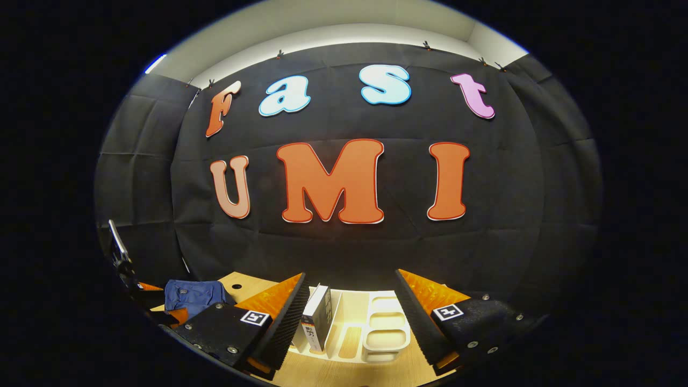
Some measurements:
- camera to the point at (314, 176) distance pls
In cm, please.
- 51.1 cm.
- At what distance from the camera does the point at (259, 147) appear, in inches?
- 20.9 in.
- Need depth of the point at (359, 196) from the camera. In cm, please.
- 50.0 cm.
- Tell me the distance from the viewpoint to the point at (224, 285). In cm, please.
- 57.4 cm.
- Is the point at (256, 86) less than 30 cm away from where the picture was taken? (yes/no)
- No.
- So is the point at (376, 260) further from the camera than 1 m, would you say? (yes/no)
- No.
